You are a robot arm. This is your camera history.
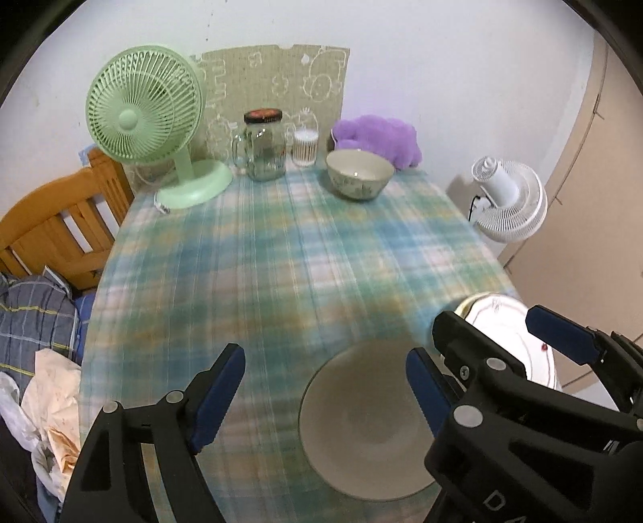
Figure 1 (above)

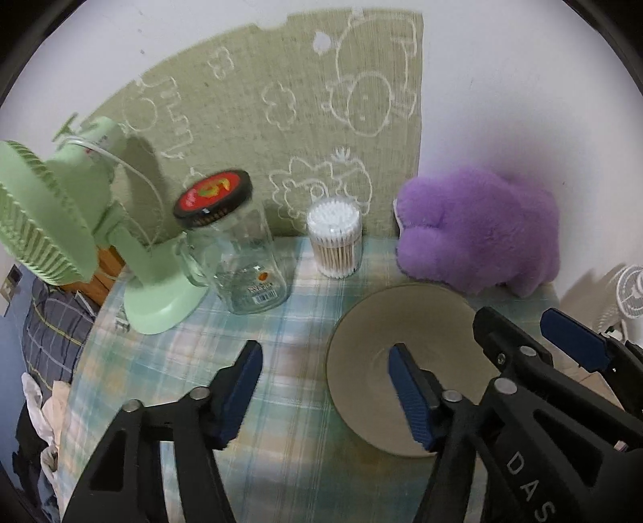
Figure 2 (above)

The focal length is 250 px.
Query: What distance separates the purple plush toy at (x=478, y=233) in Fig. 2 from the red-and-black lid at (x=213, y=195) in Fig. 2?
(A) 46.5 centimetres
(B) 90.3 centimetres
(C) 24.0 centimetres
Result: (C) 24.0 centimetres
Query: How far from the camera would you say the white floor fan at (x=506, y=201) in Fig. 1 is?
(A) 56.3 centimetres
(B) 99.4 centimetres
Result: (A) 56.3 centimetres
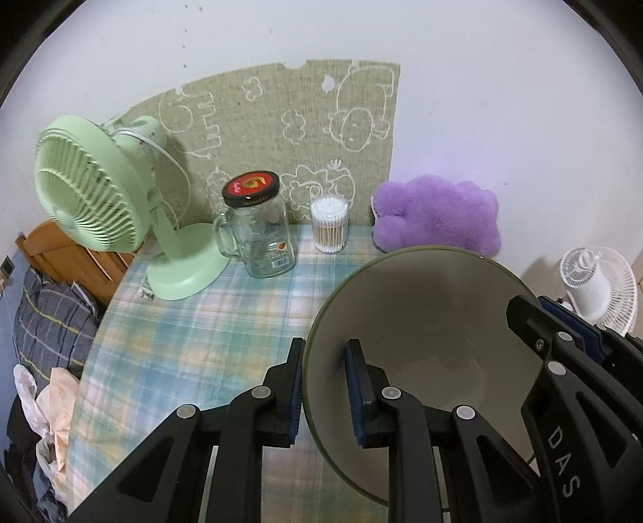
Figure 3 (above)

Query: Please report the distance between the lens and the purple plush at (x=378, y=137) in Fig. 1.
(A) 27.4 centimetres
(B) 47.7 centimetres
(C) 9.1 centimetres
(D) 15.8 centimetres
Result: (B) 47.7 centimetres
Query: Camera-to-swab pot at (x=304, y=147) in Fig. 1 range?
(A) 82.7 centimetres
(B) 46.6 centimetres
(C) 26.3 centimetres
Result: (B) 46.6 centimetres
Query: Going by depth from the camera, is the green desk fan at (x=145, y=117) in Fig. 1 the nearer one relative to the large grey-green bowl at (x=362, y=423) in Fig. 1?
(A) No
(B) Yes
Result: (A) No
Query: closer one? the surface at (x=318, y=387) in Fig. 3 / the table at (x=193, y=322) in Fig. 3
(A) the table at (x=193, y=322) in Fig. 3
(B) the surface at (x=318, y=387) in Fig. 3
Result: (B) the surface at (x=318, y=387) in Fig. 3
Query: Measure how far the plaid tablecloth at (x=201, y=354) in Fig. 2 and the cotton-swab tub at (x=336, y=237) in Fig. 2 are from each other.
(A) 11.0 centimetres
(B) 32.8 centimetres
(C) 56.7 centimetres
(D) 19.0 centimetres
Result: (D) 19.0 centimetres
